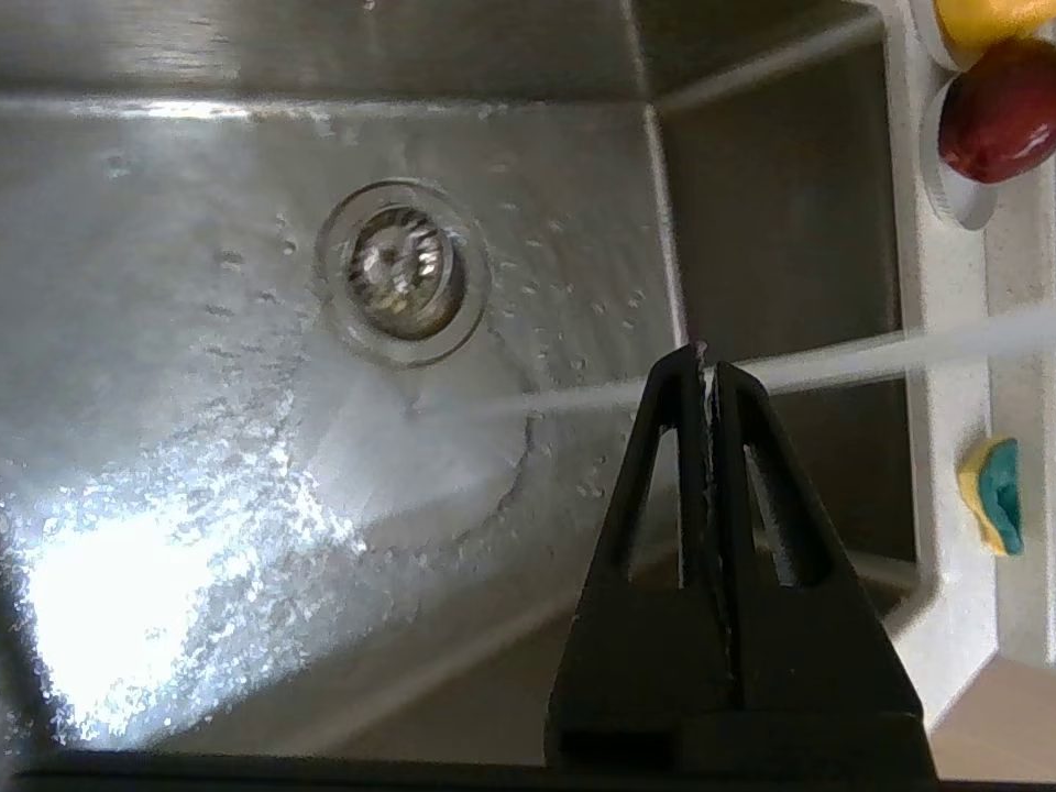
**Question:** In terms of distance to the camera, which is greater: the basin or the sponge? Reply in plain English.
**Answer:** The sponge, it's more distant.

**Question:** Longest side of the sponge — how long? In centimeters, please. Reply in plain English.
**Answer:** 9.2 cm or so.

